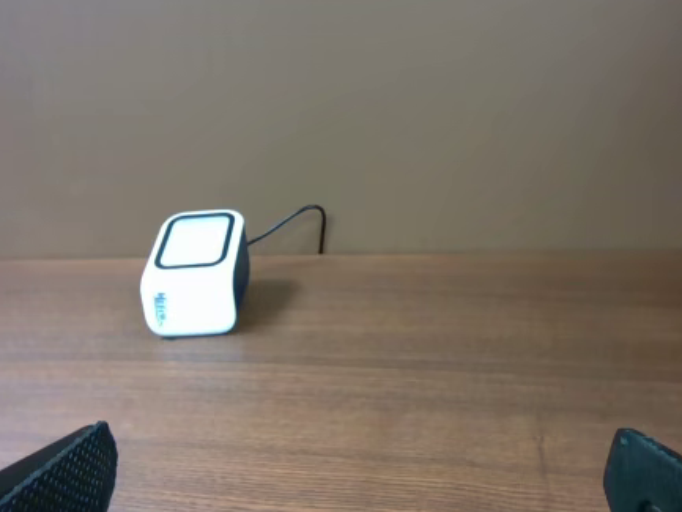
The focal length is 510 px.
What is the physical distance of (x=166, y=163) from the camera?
630 mm

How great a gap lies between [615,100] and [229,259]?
42.5cm

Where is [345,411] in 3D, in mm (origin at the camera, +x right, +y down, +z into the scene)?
(4, 116, 378)

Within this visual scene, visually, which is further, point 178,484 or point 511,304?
point 511,304

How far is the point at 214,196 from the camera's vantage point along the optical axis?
2.095 ft

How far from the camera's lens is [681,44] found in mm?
488

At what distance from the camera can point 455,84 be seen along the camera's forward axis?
53.8 centimetres

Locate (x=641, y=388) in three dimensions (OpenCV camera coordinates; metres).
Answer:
(0.224, 0.099, 0.368)

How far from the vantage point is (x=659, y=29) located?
0.485 metres

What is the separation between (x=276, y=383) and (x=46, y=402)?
18.9 cm

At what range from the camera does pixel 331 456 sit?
34.0 centimetres

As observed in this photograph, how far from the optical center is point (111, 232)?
0.686 metres

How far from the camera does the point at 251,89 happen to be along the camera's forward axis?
0.574 m

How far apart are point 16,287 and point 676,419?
704mm

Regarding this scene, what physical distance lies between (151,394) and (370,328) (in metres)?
0.198

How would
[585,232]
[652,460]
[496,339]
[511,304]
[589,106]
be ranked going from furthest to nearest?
1. [585,232]
2. [589,106]
3. [511,304]
4. [496,339]
5. [652,460]

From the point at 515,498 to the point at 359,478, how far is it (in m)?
0.095

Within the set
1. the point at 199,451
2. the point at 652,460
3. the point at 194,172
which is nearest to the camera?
the point at 652,460

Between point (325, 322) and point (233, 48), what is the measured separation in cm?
31.2

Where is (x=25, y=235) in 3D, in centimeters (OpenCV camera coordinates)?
(-42.9, -2.8, 70.9)

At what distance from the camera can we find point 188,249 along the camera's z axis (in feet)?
1.673

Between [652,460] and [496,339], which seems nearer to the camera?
[652,460]

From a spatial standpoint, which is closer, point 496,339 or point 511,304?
point 496,339
